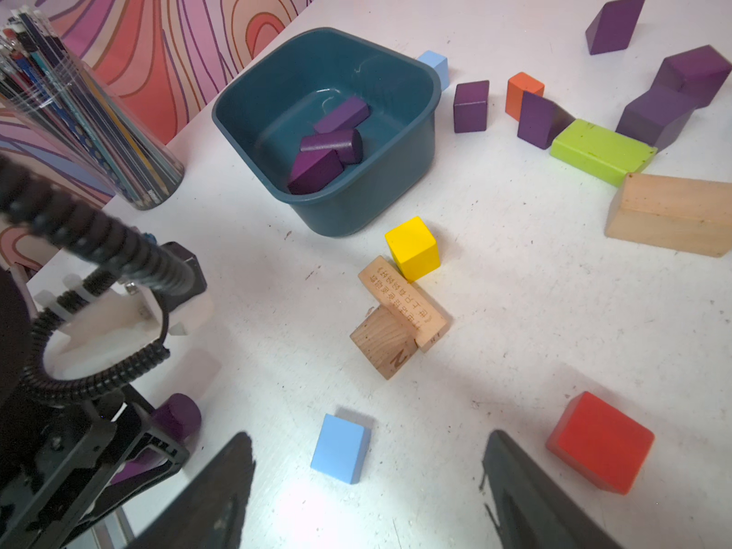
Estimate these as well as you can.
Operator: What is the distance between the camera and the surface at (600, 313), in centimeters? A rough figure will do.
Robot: approx. 20 cm
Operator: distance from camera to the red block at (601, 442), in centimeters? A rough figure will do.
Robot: approx. 14 cm
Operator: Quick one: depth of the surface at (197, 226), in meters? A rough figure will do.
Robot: approx. 0.36 m
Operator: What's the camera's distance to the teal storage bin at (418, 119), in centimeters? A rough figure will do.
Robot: approx. 23 cm
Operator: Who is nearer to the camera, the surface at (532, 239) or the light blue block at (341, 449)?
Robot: the light blue block at (341, 449)
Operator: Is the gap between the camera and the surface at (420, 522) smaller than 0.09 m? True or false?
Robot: false
